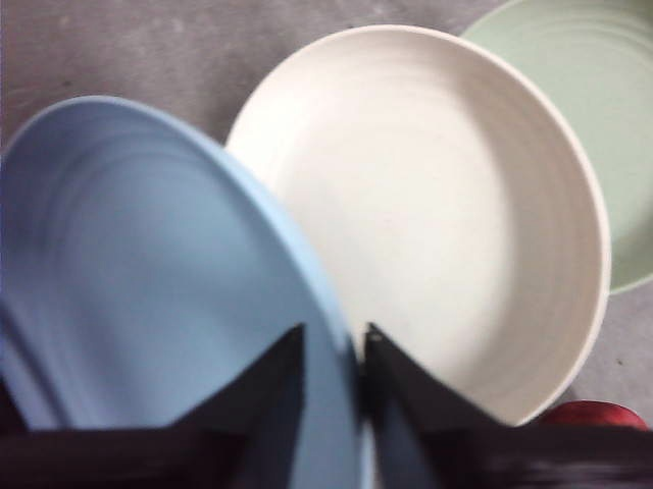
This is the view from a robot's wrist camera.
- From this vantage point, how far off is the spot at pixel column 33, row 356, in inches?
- 8.8 in
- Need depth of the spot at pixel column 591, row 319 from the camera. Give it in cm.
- 17.5 cm
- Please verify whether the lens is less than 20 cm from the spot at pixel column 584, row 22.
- no
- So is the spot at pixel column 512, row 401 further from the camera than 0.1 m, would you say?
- yes
